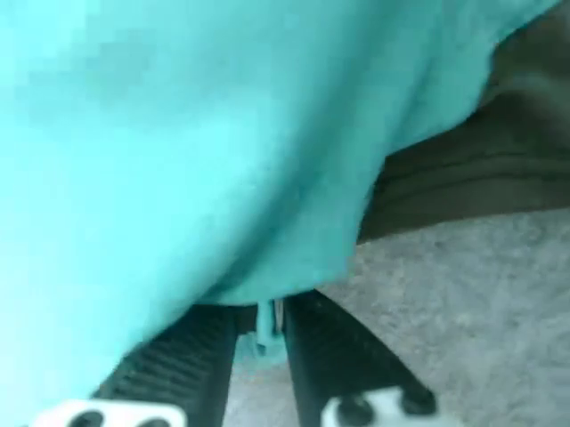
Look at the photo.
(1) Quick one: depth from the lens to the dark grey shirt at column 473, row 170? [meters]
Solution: 0.112 m
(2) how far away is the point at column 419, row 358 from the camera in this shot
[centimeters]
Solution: 15.6 cm
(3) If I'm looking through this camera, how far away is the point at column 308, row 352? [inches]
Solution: 3.7 in
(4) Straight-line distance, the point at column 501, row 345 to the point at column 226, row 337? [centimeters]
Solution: 11.2 cm
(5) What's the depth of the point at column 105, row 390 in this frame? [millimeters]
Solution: 81 mm
